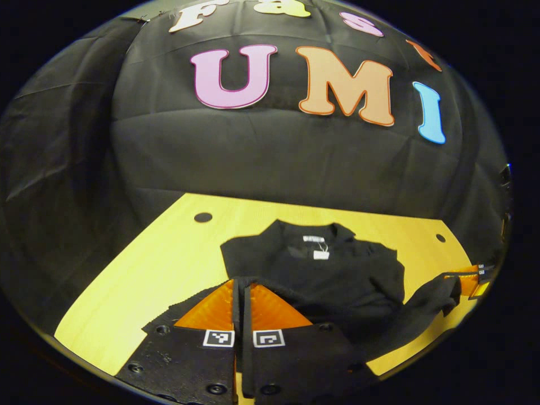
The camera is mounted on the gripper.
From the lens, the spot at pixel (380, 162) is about 523 millimetres away.
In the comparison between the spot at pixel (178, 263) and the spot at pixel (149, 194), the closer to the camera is the spot at pixel (178, 263).
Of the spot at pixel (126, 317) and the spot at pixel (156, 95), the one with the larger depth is the spot at pixel (156, 95).
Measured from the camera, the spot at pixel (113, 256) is 522 millimetres away.
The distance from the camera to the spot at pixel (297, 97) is 459 millimetres.
